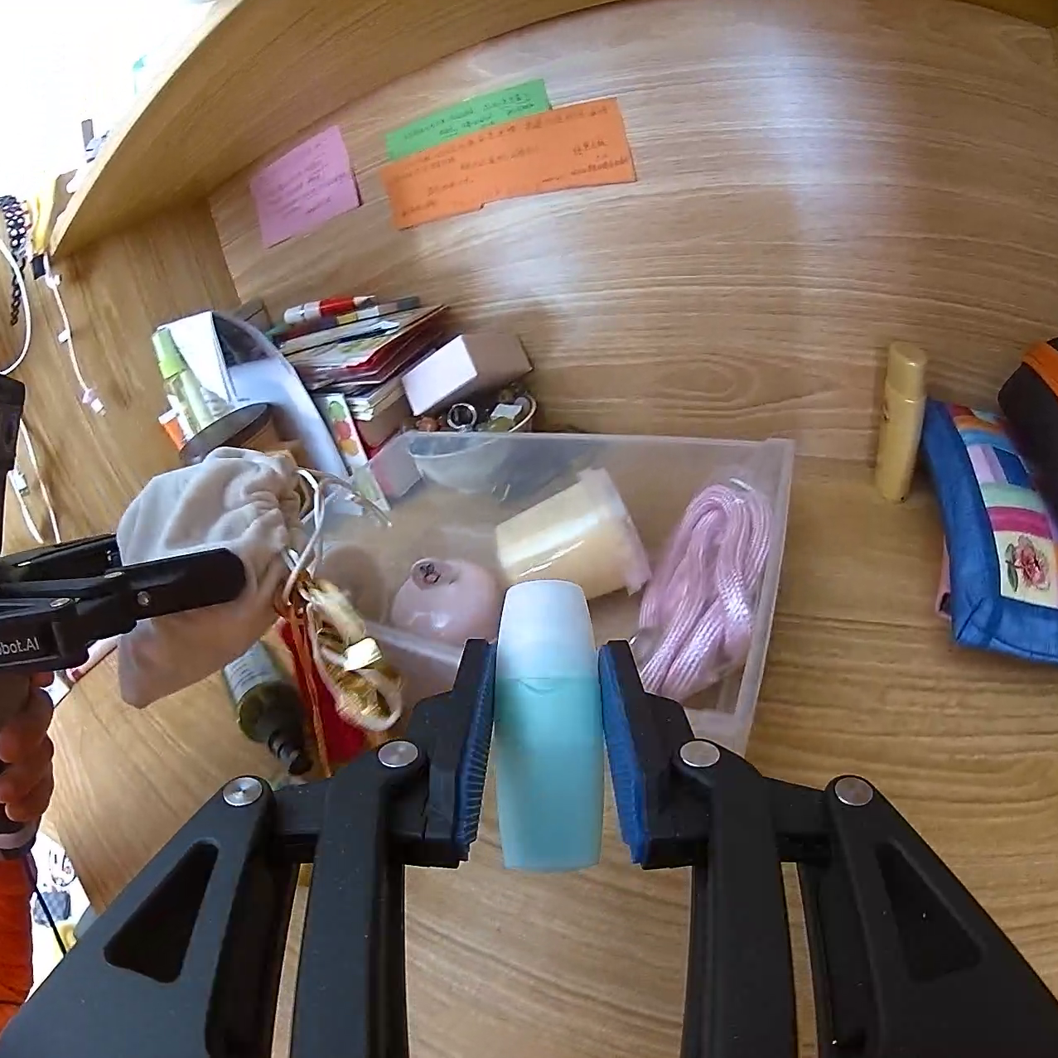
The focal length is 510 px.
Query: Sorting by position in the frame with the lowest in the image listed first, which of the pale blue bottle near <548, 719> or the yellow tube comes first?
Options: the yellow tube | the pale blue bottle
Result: the pale blue bottle
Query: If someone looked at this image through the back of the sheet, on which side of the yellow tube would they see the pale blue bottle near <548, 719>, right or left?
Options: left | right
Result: right
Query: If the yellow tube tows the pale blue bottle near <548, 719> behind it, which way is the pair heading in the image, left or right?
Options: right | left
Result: right
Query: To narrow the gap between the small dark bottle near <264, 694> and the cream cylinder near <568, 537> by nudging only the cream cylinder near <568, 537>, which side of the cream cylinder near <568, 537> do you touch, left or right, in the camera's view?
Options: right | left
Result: right
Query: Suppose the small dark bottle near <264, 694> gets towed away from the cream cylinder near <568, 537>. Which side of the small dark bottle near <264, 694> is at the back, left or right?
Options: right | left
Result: right
